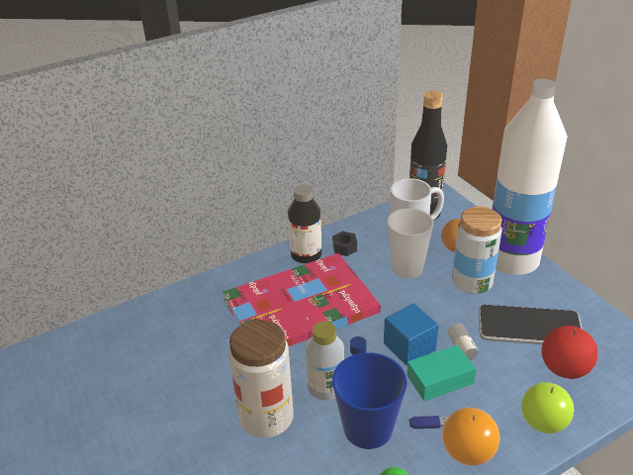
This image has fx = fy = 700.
Estimate the camera's range to the USB stick at (427, 422). [inches] Return JSON. Answer: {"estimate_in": 35.3}
Please tell me the depth of the spot at (155, 300) as seen from the camera. [inches] Return JSON. Answer: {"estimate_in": 43.4}
Is the cube at (410, 333) at less than 80 inches from the camera? Return JSON. Answer: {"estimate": true}
Work out how far the USB stick at (427, 422) is from the spot at (524, 227). [inches] Return JSON. Answer: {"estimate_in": 13.8}
With the block at (440, 372) as zero, what's the depth of the cup at (408, 245)? [inches] Return JSON. Answer: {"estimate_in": 5.5}
Tell me the distance between the camera and the spot at (71, 179). [inches] Return JSON. Answer: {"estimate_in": 44.7}
Could you estimate how far the spot at (531, 243) is from the camera? [inches] Return JSON. Answer: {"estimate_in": 42.9}
From the cube at (410, 333), how far is the cup at (408, 245)? [inches] Return JSON. Answer: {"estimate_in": 6.6}
